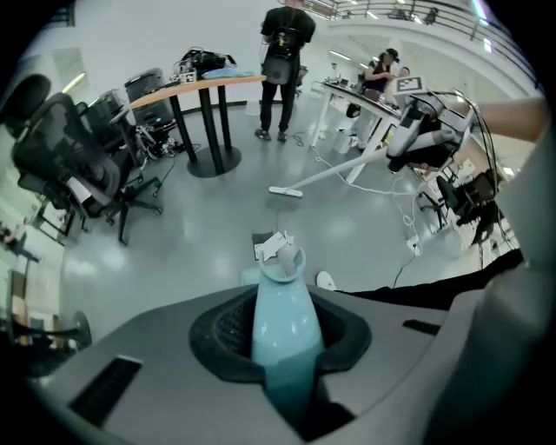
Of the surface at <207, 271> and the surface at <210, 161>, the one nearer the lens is the surface at <207, 271>.
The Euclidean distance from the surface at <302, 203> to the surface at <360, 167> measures 2.3 feet.
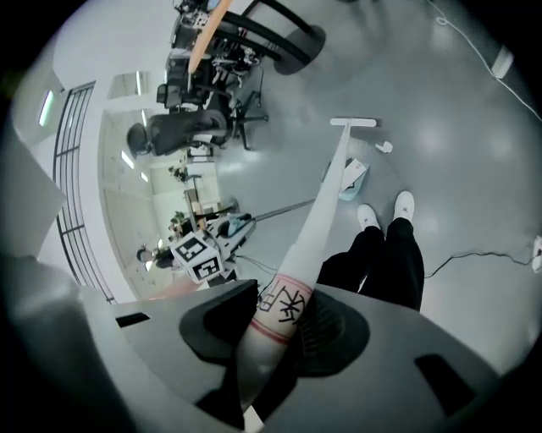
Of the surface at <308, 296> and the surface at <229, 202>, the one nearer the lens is the surface at <308, 296>.
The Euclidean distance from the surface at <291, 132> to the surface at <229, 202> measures 5.5 feet.
